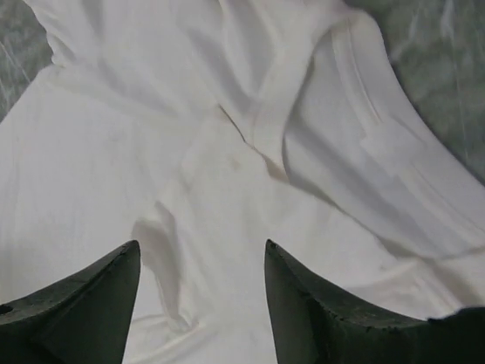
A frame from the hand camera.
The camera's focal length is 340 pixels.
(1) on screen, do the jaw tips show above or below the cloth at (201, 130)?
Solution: Below.
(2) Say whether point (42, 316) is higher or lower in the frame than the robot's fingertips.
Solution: Lower.
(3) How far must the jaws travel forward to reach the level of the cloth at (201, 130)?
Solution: 14.9 centimetres.
